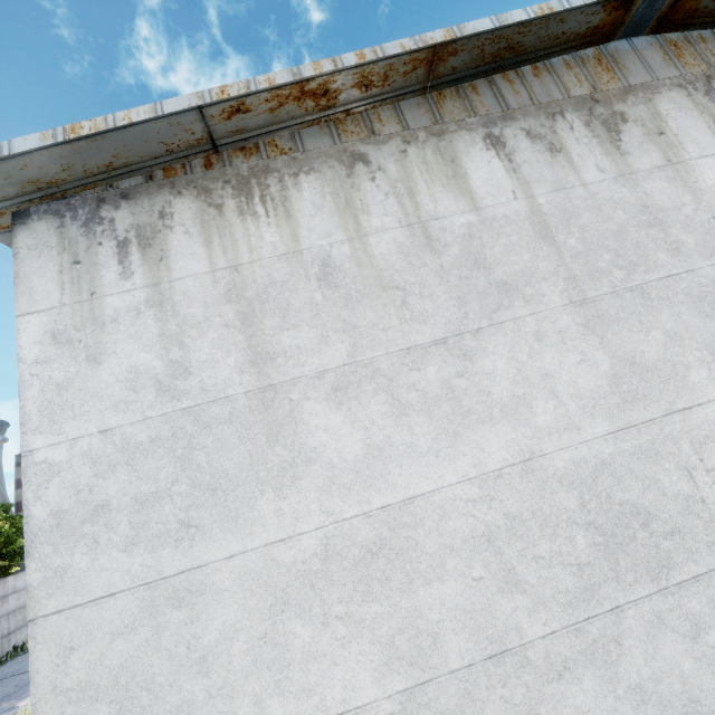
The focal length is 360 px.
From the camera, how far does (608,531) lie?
3238 millimetres

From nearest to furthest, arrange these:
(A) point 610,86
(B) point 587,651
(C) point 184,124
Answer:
1. (B) point 587,651
2. (C) point 184,124
3. (A) point 610,86

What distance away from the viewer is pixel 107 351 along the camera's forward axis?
353cm

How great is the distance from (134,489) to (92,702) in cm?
154

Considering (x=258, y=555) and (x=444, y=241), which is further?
(x=444, y=241)

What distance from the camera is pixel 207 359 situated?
11.6ft

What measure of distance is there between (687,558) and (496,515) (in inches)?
68.2

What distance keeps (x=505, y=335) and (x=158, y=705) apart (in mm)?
4361

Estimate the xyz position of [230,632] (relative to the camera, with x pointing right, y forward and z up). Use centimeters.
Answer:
(-103, 292, -225)

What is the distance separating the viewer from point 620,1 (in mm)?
4488

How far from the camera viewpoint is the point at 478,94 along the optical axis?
4.66m

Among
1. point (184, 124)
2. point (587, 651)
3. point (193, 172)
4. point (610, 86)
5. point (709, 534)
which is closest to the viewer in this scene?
point (587, 651)

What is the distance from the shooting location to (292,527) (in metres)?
3.15

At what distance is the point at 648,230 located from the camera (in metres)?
4.16

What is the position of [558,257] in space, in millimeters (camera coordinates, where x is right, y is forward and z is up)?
(2253, 4016, 1123)

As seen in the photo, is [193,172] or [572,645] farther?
[193,172]

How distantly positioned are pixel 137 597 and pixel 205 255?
3.22 m

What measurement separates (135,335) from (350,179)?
2.91m

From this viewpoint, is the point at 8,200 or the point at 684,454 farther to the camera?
the point at 8,200

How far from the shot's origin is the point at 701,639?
3.03m

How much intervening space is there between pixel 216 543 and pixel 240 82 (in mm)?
4569

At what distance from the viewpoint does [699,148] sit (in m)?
4.54

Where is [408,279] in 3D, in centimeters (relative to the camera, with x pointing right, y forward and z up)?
(55, 387, 84)
